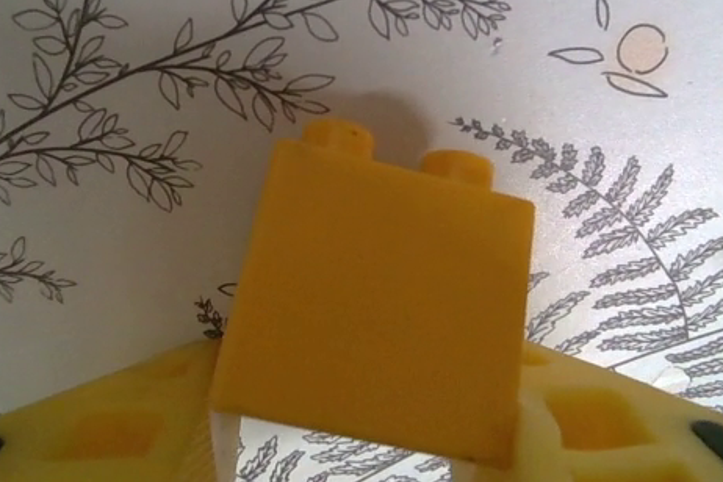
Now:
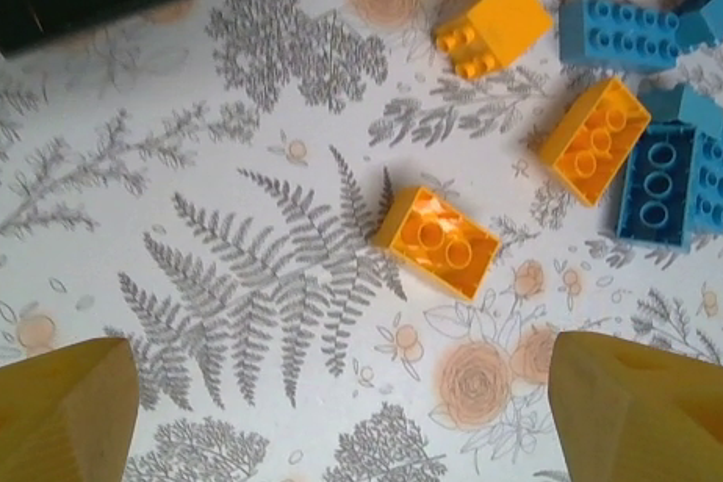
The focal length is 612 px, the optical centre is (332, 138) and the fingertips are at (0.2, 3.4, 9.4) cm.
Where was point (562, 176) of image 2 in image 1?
out of view
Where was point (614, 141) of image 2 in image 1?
out of view
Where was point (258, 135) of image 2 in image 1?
[525, 9]
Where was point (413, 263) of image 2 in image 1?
out of view
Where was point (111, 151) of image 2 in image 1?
[80, 80]
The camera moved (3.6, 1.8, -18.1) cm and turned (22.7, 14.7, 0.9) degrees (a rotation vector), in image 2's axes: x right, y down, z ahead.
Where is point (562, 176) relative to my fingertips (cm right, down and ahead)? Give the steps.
Same point in image 1: out of view, so can't triangulate
Depth ≈ 29.3 cm
Right of the camera = (x − centre x) × depth / focal length = (562 − 332) × 29.3 / 612 = 11.0 cm
Down from the camera = (y − centre y) × depth / focal length = (176 − 138) × 29.3 / 612 = 1.8 cm
Offset = (right, down, depth) − fingertips = (11.0, 1.8, 29.3) − (0.2, 3.4, 9.4) = (10.8, -1.6, 19.9) cm
Is that point where the fingertips would close? no
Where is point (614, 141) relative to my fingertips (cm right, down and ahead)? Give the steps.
Same point in image 1: out of view, so can't triangulate
Depth ≈ 31.5 cm
Right of the camera = (x − centre x) × depth / focal length = (614 − 332) × 31.5 / 612 = 14.5 cm
Down from the camera = (y − centre y) × depth / focal length = (141 − 138) × 31.5 / 612 = 0.2 cm
Offset = (right, down, depth) − fingertips = (14.5, 0.2, 31.5) − (0.2, 3.4, 9.4) = (14.3, -3.2, 22.1) cm
Is that point where the fingertips would close? no
